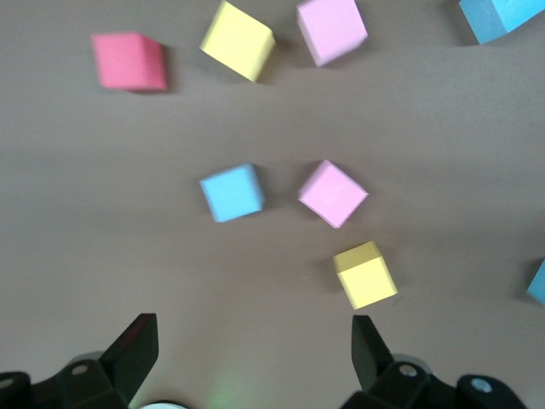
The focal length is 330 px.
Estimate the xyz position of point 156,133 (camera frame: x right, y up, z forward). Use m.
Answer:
(-0.176, 0.110, 0.487)

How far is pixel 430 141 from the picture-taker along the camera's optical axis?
461 millimetres

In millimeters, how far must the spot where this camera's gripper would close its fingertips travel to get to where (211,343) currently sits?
457

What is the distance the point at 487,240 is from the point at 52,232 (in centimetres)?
68.8

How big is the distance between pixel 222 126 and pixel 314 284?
0.28 metres

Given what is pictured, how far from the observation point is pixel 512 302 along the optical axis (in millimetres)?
512

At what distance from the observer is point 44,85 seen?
48.0 cm

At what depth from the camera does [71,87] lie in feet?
1.57

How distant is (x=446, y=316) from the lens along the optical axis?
1.729ft

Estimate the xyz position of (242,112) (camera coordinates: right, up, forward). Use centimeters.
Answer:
(-4.7, 13.6, 47.0)

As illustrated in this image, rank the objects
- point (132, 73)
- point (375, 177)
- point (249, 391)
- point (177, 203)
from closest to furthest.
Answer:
point (132, 73) → point (375, 177) → point (177, 203) → point (249, 391)

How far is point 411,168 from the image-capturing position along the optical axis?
47.3cm

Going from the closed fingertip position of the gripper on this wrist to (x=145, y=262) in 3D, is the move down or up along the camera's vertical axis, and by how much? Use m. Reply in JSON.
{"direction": "down", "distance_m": 0.027}

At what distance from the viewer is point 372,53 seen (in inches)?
17.25

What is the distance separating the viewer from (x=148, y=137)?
48.9 centimetres

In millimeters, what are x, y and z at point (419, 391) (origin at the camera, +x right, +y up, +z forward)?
(42, -53, 94)

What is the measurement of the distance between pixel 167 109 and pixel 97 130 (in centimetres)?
11.4

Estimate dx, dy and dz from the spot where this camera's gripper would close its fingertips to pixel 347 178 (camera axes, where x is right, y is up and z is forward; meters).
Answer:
(0.103, 0.100, 0.261)

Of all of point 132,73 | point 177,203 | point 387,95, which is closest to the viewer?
point 132,73

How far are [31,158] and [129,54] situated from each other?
9.99 inches

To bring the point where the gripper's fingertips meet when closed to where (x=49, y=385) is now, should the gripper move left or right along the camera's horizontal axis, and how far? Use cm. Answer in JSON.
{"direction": "left", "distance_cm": 6.1}

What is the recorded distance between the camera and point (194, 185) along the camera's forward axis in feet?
1.65

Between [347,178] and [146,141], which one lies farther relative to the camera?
[146,141]

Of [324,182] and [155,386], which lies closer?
[324,182]

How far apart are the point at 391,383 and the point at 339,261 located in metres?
0.40

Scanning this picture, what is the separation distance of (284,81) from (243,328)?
0.40 m

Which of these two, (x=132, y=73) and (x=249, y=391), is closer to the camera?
(x=132, y=73)
